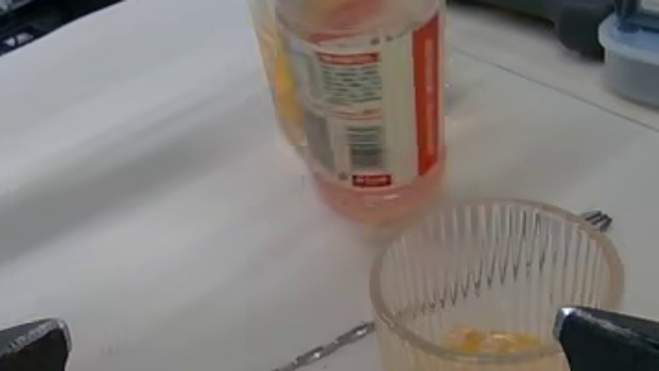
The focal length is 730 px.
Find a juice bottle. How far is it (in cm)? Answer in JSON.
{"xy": [362, 8], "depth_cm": 29.2}
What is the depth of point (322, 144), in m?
0.353
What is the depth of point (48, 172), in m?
0.487
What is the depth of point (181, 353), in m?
0.338
